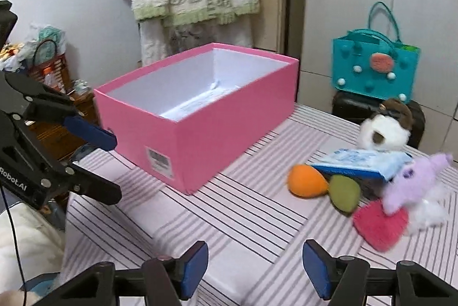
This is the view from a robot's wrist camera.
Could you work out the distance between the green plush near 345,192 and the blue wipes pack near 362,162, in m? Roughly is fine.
Approximately 0.04 m.
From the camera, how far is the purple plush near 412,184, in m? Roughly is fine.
Depth: 0.27 m.
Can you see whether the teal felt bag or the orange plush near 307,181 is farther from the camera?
The farther one is the teal felt bag.
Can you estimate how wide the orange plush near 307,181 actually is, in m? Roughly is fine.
It's about 0.05 m across.
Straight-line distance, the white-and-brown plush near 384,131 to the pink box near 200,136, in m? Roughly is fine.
0.25 m
